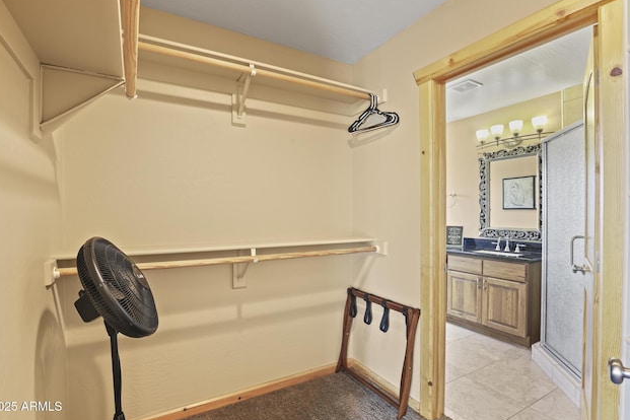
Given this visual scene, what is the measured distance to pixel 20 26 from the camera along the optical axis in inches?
39.3

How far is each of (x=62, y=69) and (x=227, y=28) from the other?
1085 millimetres

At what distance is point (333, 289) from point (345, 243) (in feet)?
1.23

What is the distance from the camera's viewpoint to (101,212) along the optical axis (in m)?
1.71

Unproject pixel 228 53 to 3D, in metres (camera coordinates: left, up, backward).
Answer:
(0.58, 1.04, -2.07)

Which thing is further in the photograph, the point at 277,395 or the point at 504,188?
the point at 504,188

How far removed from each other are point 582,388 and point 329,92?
7.63 ft

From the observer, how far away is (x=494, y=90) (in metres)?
3.19

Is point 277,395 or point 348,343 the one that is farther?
point 348,343

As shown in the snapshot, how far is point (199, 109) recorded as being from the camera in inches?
76.8

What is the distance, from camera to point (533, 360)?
2.77 m

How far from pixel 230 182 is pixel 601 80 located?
1889 millimetres

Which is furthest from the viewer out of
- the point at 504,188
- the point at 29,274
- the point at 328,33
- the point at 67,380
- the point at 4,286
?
the point at 504,188

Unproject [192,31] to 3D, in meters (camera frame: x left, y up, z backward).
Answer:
(0.77, 1.12, -1.95)

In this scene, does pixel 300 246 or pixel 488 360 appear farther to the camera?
pixel 488 360

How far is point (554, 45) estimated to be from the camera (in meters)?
2.30

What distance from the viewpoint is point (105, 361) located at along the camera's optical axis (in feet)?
5.61

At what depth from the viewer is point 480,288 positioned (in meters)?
3.35

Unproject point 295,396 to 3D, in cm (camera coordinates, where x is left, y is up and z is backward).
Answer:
(13, -127, -212)

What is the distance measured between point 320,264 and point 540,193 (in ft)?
8.68

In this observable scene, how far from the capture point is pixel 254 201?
7.02 feet

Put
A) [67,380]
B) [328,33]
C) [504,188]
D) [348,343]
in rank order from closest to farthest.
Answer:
1. [67,380]
2. [328,33]
3. [348,343]
4. [504,188]

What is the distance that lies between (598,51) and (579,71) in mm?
1999
